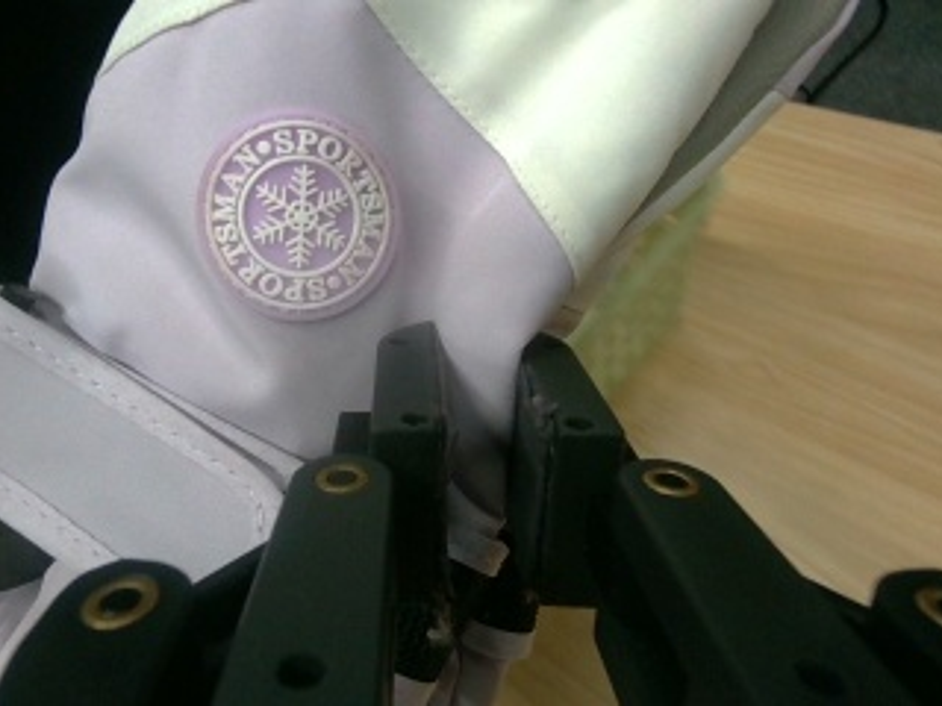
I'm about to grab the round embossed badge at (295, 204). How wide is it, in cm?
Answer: The round embossed badge at (295, 204): about 2.8 centimeters.
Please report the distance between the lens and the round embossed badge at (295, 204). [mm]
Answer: Roughly 90 millimeters from the viewpoint.
